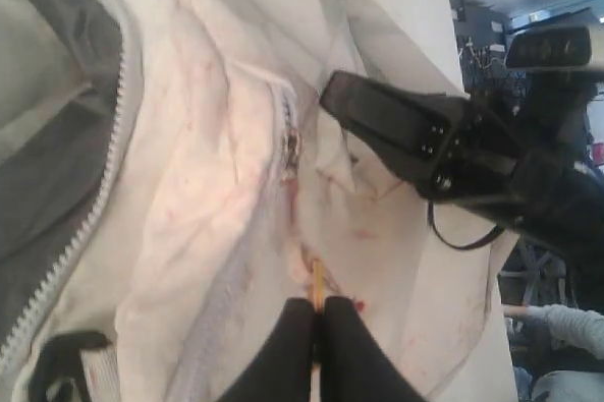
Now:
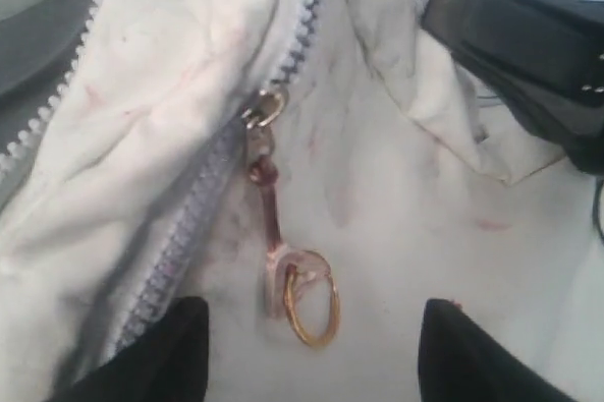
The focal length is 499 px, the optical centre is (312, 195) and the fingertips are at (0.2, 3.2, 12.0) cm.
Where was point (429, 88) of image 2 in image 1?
[326, 145]
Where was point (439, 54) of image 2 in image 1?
[331, 121]
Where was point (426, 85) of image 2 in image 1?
[324, 144]
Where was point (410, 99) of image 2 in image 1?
[315, 154]
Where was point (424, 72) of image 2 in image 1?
[322, 135]
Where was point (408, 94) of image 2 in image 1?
[314, 151]
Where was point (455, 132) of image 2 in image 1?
[341, 171]
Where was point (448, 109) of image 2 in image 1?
[338, 157]
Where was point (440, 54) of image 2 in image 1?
[332, 121]
